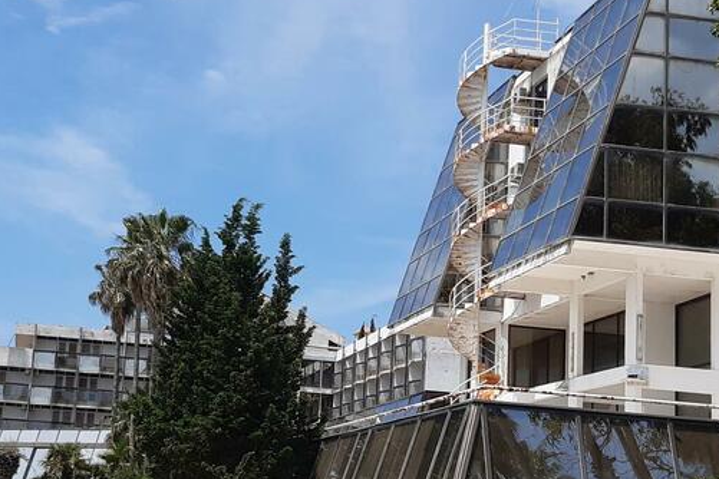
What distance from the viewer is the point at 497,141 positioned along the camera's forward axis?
110 feet

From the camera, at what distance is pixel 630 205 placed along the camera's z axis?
25.8m

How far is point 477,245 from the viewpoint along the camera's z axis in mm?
33321

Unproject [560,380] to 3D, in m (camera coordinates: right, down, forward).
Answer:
(5.53, 3.89, 33.66)

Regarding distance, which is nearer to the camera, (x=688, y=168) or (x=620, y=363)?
(x=688, y=168)

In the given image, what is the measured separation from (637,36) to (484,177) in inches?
348

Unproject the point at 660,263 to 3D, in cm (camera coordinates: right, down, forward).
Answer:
(649, 51, 2648)

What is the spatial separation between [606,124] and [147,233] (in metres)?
41.1

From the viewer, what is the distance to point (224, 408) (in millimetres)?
32351

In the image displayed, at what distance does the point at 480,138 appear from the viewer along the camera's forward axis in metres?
35.2

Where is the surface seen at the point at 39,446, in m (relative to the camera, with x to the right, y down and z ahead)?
(-20.65, 13.39, 79.03)

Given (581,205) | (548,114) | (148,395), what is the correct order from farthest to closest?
(148,395) > (548,114) > (581,205)

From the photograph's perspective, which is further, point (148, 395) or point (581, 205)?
point (148, 395)

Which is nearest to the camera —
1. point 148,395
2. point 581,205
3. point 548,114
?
point 581,205

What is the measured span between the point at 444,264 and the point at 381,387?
65.4ft

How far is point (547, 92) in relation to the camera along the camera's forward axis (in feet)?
110

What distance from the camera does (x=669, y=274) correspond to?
2689 cm

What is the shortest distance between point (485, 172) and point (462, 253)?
2.55 meters

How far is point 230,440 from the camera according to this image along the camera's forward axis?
3259 centimetres

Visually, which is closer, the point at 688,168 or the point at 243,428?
the point at 688,168

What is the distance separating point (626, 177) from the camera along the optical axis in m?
25.9

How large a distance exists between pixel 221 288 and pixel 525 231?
9.94m

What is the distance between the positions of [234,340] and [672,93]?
13640 millimetres
